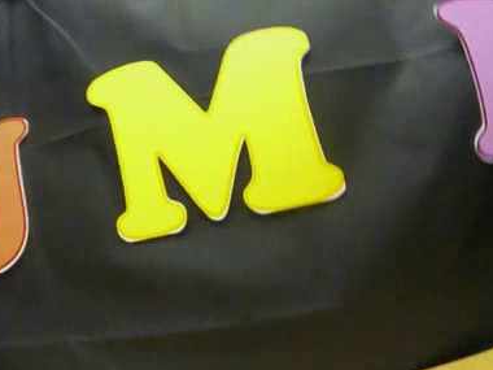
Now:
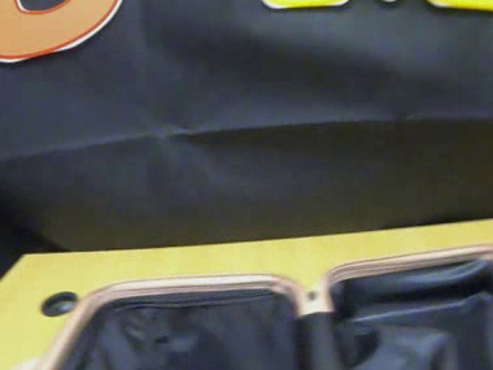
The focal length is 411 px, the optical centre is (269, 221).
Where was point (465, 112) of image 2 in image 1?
[308, 303]
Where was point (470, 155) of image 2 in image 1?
[325, 338]
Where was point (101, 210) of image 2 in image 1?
out of view
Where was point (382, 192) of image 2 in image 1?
out of view
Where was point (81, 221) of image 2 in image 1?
out of view
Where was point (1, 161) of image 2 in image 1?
out of view
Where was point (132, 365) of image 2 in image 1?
out of view
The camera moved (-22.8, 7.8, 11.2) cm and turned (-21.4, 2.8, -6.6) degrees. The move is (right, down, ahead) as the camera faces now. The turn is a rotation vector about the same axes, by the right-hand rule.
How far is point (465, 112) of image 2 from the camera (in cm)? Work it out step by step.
Match in image 1: (308, 303)
Lens distortion: too large to triangulate
Depth by eye ~ 47.1 cm
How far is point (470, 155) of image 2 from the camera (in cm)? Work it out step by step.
Match in image 1: (325, 338)
Lens distortion: too large to triangulate
Depth by eye ~ 50.4 cm
